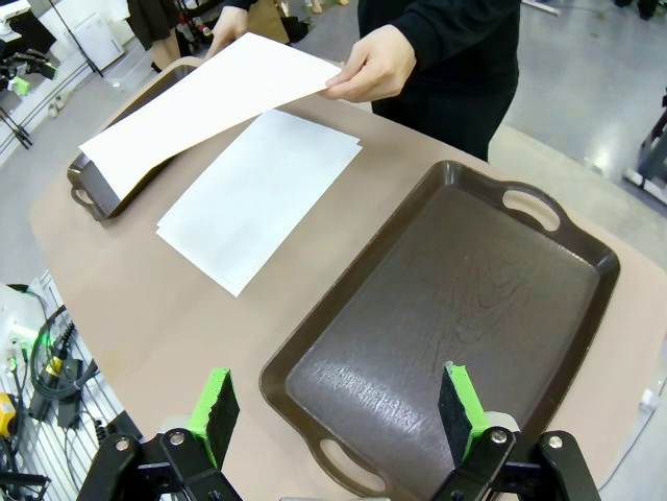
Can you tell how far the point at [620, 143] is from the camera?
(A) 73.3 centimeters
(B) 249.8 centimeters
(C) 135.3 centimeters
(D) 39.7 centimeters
(C)

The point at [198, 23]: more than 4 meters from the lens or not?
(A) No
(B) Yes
(A)

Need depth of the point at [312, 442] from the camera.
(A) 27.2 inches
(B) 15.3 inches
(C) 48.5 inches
(B)

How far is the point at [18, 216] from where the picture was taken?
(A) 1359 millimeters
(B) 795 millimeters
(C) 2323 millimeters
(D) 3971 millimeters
(C)

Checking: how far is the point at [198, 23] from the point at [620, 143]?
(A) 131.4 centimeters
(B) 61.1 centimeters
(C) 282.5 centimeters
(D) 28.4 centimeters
(C)

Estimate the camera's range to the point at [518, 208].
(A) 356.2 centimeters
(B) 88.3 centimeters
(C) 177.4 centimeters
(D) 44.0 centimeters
(D)

